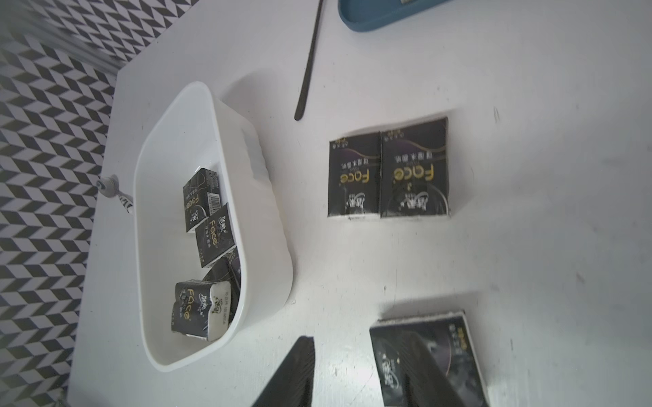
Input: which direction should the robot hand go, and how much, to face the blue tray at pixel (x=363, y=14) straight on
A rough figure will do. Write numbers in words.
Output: Right: twenty millimetres; up: one hundred forty-four millimetres
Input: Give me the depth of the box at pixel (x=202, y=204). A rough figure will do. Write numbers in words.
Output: Two hundred seventy millimetres
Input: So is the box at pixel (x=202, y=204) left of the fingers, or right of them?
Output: Left
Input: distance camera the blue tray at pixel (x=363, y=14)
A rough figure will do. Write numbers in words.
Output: Two hundred eight millimetres
